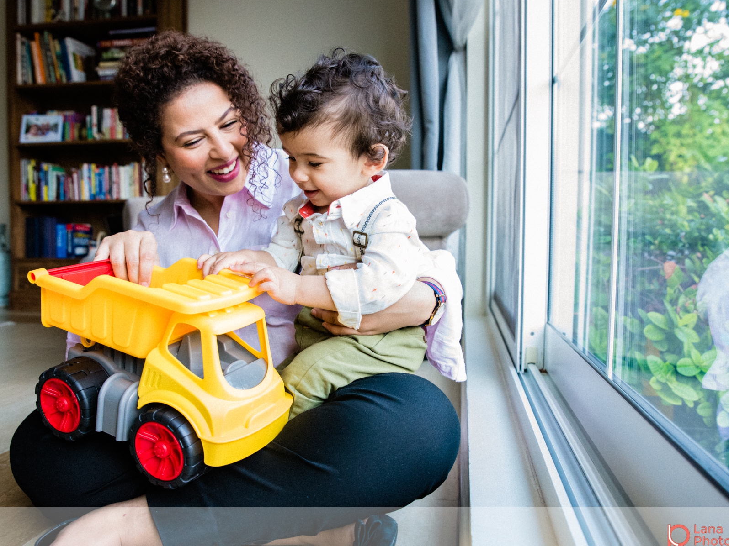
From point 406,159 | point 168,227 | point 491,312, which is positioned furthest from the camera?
point 406,159

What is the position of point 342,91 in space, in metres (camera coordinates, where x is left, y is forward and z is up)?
(0.04, 0.88, 0.29)

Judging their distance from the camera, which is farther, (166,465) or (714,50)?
(166,465)

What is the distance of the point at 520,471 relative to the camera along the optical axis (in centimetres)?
81

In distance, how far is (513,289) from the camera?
4.88 ft

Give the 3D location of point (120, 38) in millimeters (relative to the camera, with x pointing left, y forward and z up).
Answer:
(1651, 3710, 1584)

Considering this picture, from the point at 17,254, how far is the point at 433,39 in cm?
323

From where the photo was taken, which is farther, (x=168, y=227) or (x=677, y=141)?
(x=168, y=227)

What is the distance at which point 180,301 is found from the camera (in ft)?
2.09

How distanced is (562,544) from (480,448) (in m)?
0.32

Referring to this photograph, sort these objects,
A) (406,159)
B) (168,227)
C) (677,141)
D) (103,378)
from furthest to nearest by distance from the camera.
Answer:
1. (406,159)
2. (168,227)
3. (103,378)
4. (677,141)

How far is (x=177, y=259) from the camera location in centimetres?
115

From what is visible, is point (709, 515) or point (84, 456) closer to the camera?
point (709, 515)

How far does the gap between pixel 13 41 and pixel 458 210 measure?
350cm

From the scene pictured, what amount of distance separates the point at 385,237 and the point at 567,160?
1.88ft

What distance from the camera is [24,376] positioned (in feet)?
6.25

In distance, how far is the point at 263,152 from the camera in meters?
1.13

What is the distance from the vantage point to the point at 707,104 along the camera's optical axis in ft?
1.75

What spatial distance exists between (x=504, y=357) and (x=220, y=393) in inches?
39.2

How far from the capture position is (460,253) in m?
2.44

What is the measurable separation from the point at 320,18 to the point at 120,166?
1680mm

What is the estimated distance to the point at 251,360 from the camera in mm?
788

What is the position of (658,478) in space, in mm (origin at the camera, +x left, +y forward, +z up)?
(-296, 547, -207)
